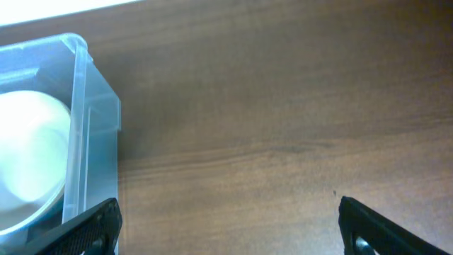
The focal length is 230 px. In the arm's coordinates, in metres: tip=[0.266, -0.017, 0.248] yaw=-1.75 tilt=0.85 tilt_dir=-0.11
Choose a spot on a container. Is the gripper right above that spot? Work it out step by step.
Container: at (47, 66)
Where the gripper would land: (238, 223)
Offset right in the image ~ -0.284 m
Offset up in the image ~ 0.216 m
Image right, in the arm's axes = (cos(yaw), sin(yaw)) = (cos(-1.75), sin(-1.75)) = (-0.178, -0.984)
Image up, in the arm's axes = (-sin(yaw), cos(yaw)) = (0.984, -0.178)
Move = offset right * image right + offset up * image up = -0.284 * (-0.178, -0.984) + 0.216 * (0.984, -0.178) = (0.263, 0.241) m
New position = tip + move = (0.266, -0.017) + (0.263, 0.241) = (0.529, 0.224) m
Distance to move = sqrt(0.263**2 + 0.241**2) = 0.357 m
Lined up (within 0.02 m)? 0.357 >= 0.02, so no
